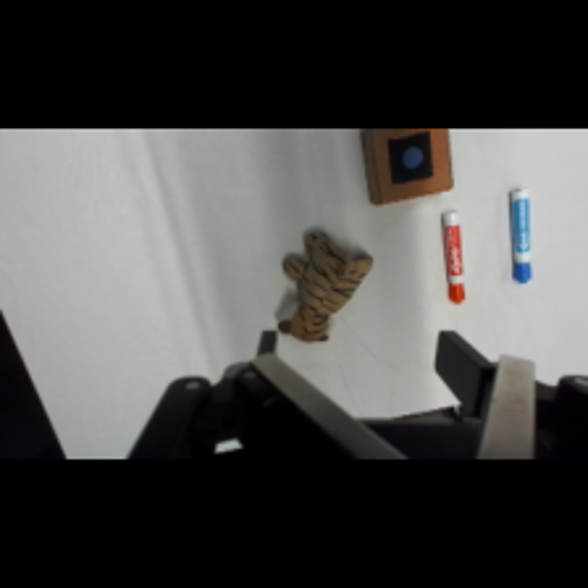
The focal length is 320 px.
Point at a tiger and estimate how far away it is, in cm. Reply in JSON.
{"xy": [324, 284], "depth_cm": 41.8}
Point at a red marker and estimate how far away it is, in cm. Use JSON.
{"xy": [452, 255], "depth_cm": 42.1}
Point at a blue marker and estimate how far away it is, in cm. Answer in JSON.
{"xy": [521, 234], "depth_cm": 41.8}
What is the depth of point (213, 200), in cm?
40.7
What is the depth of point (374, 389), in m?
0.479
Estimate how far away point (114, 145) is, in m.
0.388
